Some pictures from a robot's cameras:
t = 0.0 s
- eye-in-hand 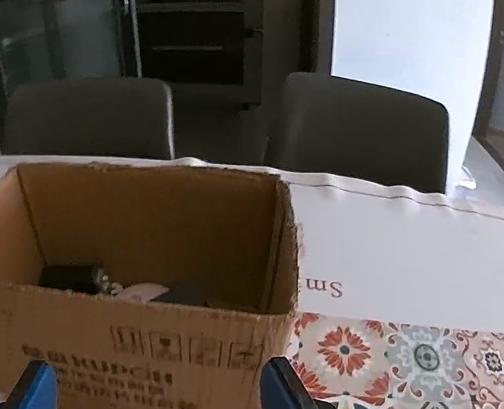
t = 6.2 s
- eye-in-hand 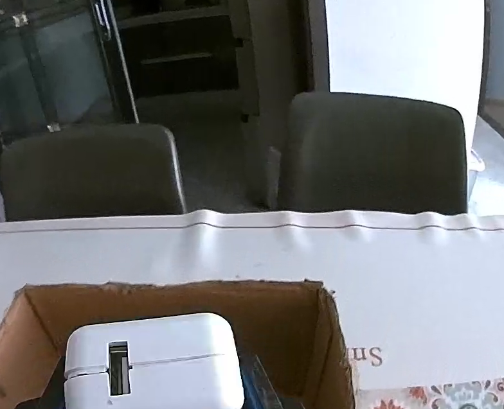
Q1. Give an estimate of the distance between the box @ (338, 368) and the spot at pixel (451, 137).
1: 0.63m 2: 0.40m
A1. 1

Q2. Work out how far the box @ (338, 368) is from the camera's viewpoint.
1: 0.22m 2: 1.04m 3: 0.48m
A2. 1

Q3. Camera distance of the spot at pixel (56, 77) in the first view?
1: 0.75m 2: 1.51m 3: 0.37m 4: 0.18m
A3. 2

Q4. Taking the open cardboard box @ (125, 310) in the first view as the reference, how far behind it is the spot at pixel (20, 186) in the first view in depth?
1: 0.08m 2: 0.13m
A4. 2

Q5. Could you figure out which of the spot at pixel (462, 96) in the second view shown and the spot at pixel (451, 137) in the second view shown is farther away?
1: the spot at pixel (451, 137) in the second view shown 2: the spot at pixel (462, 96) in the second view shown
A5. 2

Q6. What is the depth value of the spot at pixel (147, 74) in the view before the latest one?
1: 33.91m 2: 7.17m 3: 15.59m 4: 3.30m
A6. 4

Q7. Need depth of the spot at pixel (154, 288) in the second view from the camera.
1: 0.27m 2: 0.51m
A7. 1

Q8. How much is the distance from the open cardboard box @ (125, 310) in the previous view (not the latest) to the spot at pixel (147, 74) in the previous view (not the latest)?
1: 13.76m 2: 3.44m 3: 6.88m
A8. 2

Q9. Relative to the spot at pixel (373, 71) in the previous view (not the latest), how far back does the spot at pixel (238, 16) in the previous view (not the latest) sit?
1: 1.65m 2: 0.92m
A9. 1

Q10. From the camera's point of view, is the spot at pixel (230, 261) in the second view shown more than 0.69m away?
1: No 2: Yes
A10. 1

